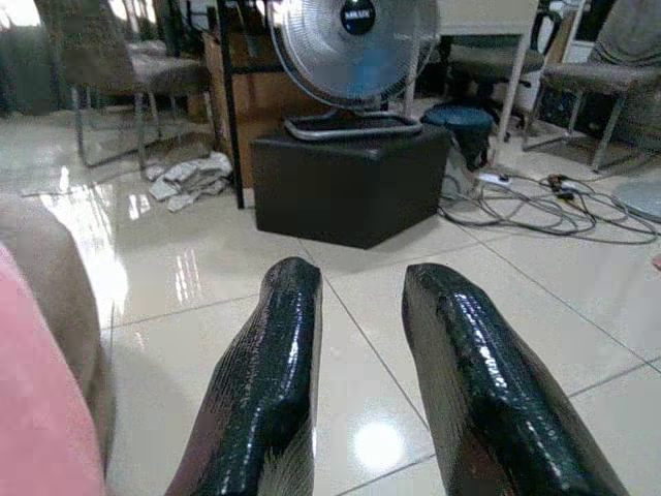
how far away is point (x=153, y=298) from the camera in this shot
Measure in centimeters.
100.6 centimeters
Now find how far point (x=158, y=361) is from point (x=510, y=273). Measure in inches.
35.2 inches
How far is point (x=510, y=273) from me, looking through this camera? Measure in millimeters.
1132 millimeters
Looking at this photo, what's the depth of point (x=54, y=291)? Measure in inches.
21.0 inches
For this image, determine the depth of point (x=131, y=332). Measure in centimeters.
91.0 centimeters
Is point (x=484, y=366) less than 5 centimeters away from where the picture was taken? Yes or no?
No
